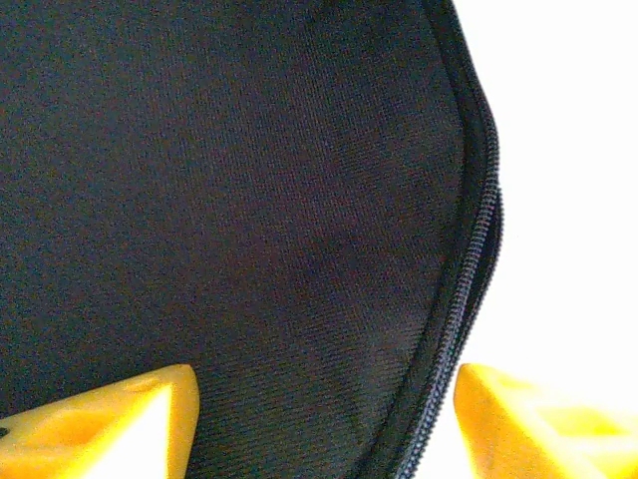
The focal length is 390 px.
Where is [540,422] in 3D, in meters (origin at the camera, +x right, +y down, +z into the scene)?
(0.037, 0.031, 0.064)

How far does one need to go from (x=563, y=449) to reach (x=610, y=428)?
1.4 centimetres

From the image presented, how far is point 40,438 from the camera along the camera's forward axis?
0.211 feet

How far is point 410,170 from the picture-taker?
5.28 inches

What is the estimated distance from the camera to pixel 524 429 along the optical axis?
63mm

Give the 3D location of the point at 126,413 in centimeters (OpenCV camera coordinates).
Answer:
(-3.5, 3.1, 6.9)

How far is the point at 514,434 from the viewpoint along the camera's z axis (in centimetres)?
6.6

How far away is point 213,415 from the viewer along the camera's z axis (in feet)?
0.341

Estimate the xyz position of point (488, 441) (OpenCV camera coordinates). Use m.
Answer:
(0.033, 0.040, 0.077)

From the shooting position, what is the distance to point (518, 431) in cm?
6.5

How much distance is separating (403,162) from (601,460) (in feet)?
0.320

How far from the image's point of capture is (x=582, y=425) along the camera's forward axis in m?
0.070

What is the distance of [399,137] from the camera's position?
0.136 metres

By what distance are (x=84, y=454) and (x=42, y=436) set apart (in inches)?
0.51

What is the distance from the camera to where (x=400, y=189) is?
0.133m
